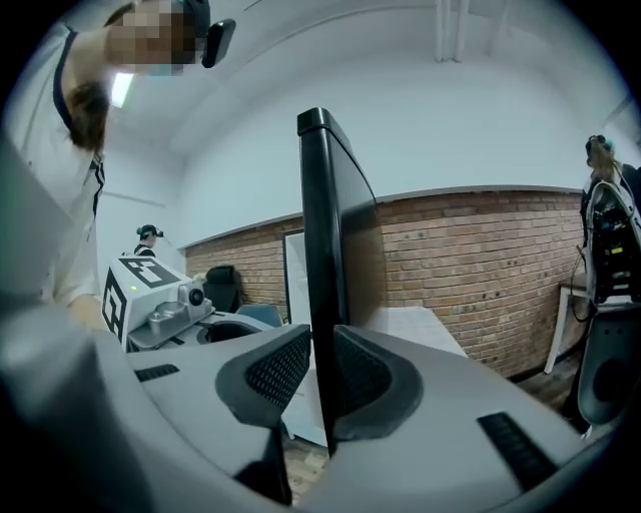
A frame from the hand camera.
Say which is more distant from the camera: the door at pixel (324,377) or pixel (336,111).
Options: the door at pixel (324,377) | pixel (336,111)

pixel (336,111)

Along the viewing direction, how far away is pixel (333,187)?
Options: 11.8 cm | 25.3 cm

11.8 cm

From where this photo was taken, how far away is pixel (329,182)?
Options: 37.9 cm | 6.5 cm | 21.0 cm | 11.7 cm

11.7 cm

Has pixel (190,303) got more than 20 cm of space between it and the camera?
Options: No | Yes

No

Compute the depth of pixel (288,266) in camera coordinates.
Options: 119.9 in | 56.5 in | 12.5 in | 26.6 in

26.6 in

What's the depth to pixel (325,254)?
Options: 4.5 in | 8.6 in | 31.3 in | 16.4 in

4.5 in

